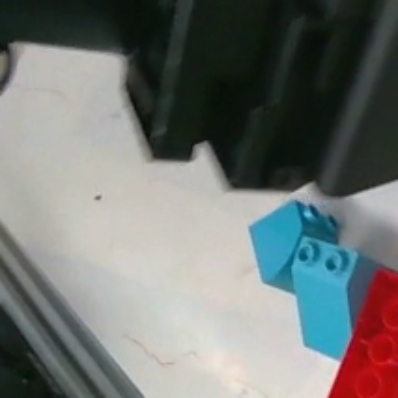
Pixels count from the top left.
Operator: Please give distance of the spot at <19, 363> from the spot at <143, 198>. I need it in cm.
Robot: 13.4 cm.
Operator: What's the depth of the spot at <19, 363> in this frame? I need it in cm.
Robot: 48.7 cm.
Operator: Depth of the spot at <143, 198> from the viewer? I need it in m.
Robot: 0.470 m.
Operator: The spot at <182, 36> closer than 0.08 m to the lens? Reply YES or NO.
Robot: NO.
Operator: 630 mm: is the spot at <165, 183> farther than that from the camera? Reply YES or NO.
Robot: NO.
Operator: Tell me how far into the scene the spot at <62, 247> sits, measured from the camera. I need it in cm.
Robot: 51.4 cm.
